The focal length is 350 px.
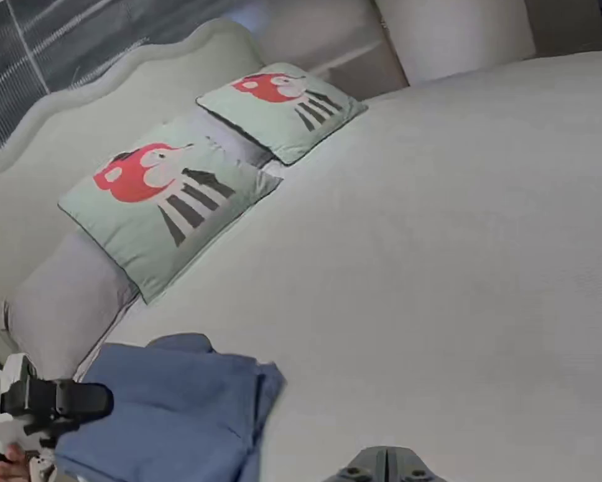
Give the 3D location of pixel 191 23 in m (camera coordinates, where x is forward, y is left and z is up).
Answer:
(1.395, 0.539, 0.969)

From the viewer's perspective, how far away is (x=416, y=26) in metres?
2.35

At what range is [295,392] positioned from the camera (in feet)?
0.94

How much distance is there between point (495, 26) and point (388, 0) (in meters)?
0.85

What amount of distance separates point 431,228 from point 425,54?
2.63 m

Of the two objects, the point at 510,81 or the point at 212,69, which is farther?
the point at 212,69

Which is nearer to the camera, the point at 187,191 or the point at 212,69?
the point at 187,191

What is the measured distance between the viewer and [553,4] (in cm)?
118.1

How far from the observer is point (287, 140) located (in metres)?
1.03

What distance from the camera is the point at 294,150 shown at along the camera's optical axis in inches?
40.34

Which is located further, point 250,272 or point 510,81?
point 510,81

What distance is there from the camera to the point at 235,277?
21.91 inches

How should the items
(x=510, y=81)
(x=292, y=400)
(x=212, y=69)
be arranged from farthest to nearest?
(x=212, y=69) > (x=510, y=81) > (x=292, y=400)

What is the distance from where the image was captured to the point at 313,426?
0.806 feet

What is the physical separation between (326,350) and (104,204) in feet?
2.25

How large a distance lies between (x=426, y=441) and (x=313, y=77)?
4.084ft

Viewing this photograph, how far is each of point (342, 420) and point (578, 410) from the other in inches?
6.42

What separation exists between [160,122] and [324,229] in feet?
3.20

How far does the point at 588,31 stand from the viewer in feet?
3.62

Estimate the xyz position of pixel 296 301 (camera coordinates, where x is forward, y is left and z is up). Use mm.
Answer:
(402, 6, -68)

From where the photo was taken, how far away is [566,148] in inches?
14.60

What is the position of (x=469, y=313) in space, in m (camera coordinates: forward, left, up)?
(0.250, -0.131, -0.055)

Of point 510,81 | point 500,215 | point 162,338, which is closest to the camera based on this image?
point 500,215
